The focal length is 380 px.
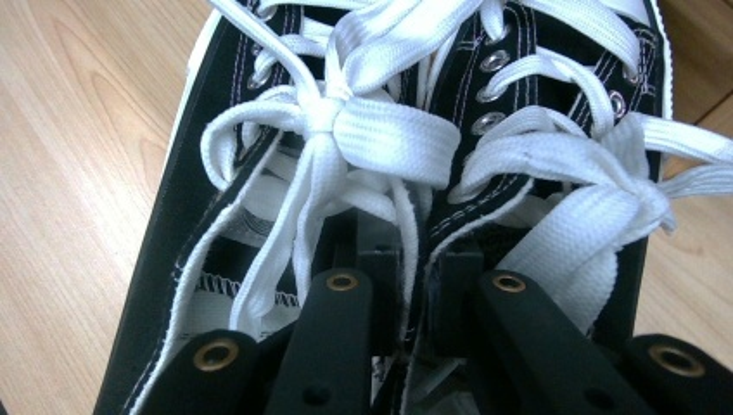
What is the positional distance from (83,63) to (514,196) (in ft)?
0.913

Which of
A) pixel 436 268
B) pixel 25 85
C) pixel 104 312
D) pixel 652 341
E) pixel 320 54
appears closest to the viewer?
pixel 652 341

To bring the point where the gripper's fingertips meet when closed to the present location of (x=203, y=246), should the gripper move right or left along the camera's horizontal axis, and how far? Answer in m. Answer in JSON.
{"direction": "left", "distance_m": 0.050}

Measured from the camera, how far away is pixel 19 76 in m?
0.234

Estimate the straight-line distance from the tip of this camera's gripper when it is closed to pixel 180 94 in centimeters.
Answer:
19.4

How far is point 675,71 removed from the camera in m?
0.259

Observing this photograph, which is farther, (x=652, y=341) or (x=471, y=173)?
(x=471, y=173)

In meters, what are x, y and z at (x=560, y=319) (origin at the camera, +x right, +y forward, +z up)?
(0.032, 0.062, -0.019)

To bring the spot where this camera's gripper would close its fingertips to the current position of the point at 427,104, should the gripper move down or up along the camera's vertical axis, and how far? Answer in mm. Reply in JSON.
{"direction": "up", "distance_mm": 36}

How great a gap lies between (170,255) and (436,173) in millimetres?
74

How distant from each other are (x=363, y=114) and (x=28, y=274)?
0.744ft

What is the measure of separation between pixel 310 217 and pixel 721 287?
26.4 cm

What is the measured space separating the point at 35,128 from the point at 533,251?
0.925ft

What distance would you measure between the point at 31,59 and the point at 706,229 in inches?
17.19

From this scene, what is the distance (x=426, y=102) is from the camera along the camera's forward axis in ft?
0.357

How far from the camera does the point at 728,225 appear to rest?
0.232 meters

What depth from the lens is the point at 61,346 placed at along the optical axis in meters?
0.195

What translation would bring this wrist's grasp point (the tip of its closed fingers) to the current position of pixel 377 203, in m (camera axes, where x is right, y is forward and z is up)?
(-0.006, -0.020, 0.007)

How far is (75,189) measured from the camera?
0.217 m

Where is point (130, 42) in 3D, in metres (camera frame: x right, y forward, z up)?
(-0.155, 0.245, 0.108)

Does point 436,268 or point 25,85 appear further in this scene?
point 25,85

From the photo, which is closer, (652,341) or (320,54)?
(652,341)

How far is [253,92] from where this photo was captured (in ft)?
0.369

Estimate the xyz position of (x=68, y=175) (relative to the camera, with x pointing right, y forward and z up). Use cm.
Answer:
(-17.5, 21.9, 1.9)

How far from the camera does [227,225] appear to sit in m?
0.097

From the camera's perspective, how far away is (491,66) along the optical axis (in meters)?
0.106

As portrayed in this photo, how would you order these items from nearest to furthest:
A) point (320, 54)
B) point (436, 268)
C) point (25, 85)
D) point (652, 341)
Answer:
point (652, 341) → point (436, 268) → point (320, 54) → point (25, 85)
